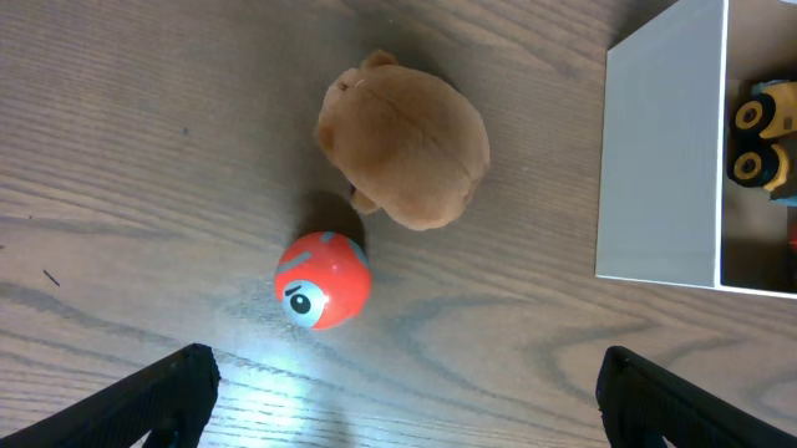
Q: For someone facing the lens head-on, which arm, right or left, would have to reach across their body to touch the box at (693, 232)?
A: Right.
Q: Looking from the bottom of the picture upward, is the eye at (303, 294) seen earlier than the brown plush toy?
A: Yes.
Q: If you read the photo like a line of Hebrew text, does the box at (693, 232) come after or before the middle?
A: Before.
